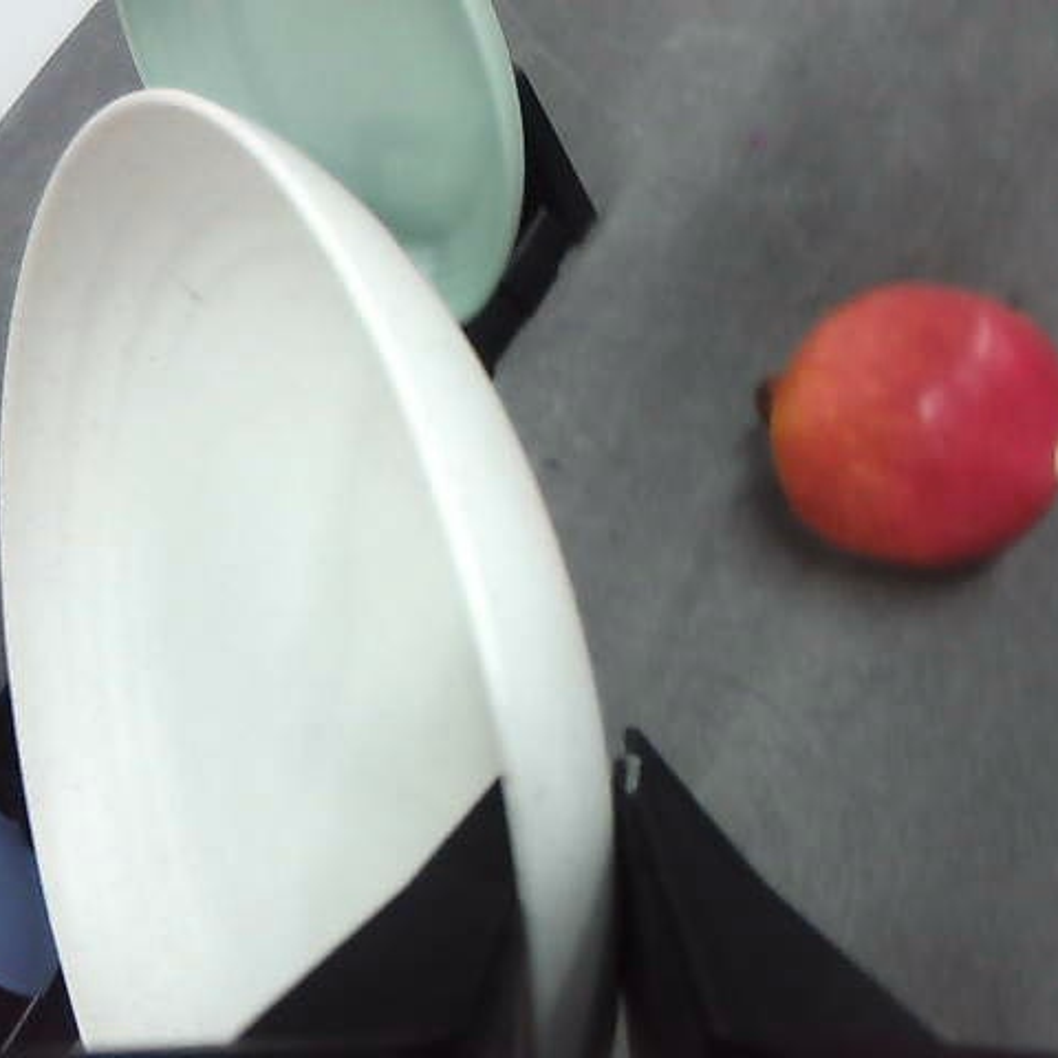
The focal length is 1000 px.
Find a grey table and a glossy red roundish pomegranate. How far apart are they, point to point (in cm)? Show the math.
Grey table: pixel (997, 838), depth ≈ 26.6 cm
Glossy red roundish pomegranate: pixel (924, 424), depth ≈ 25.8 cm
Gap across the image ≈ 11.1 cm
Depth gap = 26.6 − 25.8 = 0.8 cm
Total distance = √(gap across the image² + depth gap²) = √(11.1² + 0.8²) = 11.1 cm
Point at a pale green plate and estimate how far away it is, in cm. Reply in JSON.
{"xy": [369, 111], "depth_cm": 38.3}
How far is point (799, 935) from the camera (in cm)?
8.3
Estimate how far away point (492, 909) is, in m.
0.086
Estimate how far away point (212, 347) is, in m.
0.175
